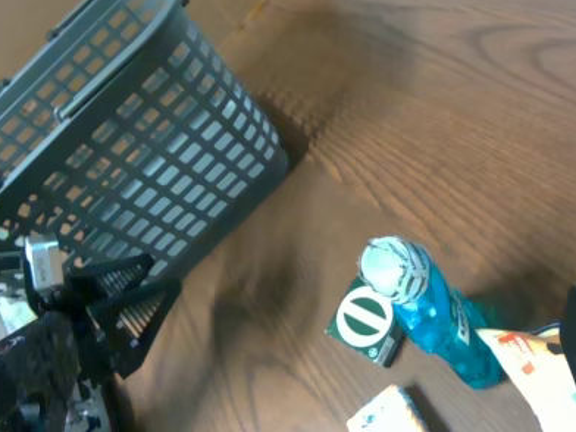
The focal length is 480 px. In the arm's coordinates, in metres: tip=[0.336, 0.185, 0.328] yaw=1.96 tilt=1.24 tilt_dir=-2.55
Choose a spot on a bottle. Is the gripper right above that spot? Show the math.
Bottle: pixel (441, 319)
Spot straight below the gripper: below the image
Offset right in the image ≈ -0.025 m
Offset up in the image ≈ 0.094 m
Image right, in the arm's axes = (cos(yaw), sin(yaw)) = (cos(1.96), sin(1.96)) = (-0.379, 0.925)
Image up, in the arm's axes = (-sin(yaw), cos(yaw)) = (-0.925, -0.379)
Move = offset right × image right + offset up × image up = -0.025 × (-0.379, 0.925) + 0.094 × (-0.925, -0.379) = (-0.077, -0.059) m
Goal = tip + move = (0.336, 0.185) + (-0.077, -0.059) = (0.259, 0.126) m
Length of the move = √((-0.077)² + (-0.059)²) = 0.097 m
Lined up (within 0.02 m)? 0.097 ≥ 0.02, so no
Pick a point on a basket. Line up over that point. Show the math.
Basket: pixel (113, 153)
Spot straight below the gripper: below the image
Offset right in the image ≈ -0.304 m
Offset up in the image ≈ 0.306 m
Image right, in the arm's axes = (cos(yaw), sin(yaw)) = (cos(1.96), sin(1.96)) = (-0.379, 0.925)
Image up, in the arm's axes = (-sin(yaw), cos(yaw)) = (-0.925, -0.379)
Move = offset right × image right + offset up × image up = -0.304 × (-0.379, 0.925) + 0.306 × (-0.925, -0.379) = (-0.168, -0.397) m
Goal = tip + move = (0.336, 0.185) + (-0.168, -0.397) = (0.168, -0.212) m
Length of the move = √((-0.168)² + (-0.397)²) = 0.431 m
Lined up already (within 0.02 m)? 0.431 ≥ 0.02, so no
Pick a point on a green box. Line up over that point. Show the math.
Green box: pixel (365, 328)
Spot straight below the gripper: below the image
Offset right in the image ≈ -0.121 m
Offset up in the image ≈ 0.149 m
Image right, in the arm's axes = (cos(yaw), sin(yaw)) = (cos(1.96), sin(1.96)) = (-0.379, 0.925)
Image up, in the arm's axes = (-sin(yaw), cos(yaw)) = (-0.925, -0.379)
Move = offset right × image right + offset up × image up = -0.121 × (-0.379, 0.925) + 0.149 × (-0.925, -0.379) = (-0.092, -0.168) m
Goal = tip + move = (0.336, 0.185) + (-0.092, -0.168) = (0.244, 0.017) m
Length of the move = √((-0.092)² + (-0.168)²) = 0.192 m
Lined up already (within 0.02 m)? 0.192 ≥ 0.02, so no
